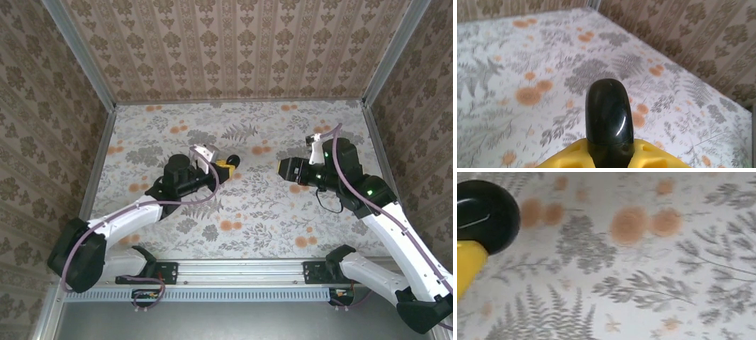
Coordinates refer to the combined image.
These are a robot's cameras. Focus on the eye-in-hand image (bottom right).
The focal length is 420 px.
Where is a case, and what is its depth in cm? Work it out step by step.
Location: (479, 217)
Endpoints: (470, 240), (489, 182)
Size in the image = √((489 − 470)² + (240 − 182)²) = 61 px
True size ≈ 3.5 cm
Distance = focal length × true size / size in the image = 420 × 3.5 / 61 = 24.1 cm
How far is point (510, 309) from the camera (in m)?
0.500
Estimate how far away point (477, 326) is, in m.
0.524
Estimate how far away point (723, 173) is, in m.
0.387
